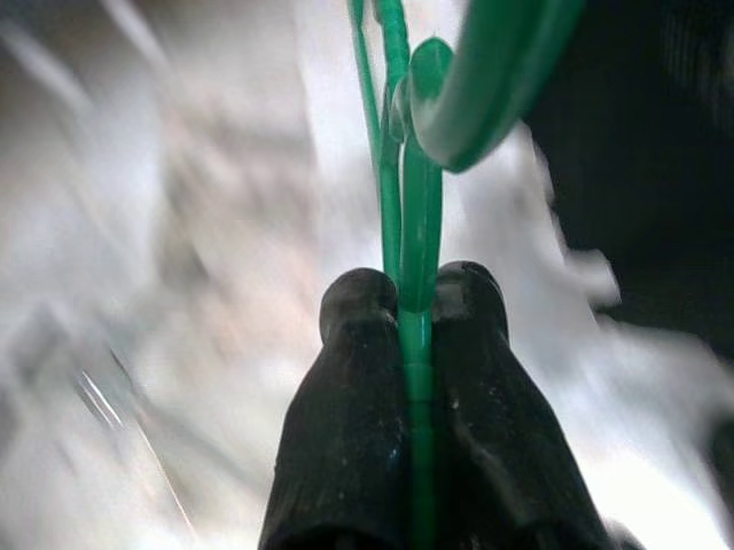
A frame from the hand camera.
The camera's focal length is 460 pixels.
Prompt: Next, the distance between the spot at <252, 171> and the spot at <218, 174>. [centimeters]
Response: 6.6 cm

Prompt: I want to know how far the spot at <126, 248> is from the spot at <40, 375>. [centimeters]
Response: 26.9 cm

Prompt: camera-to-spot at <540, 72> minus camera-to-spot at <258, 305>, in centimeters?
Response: -69.5 cm

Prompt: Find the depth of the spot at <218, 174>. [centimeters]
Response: 83.2 cm

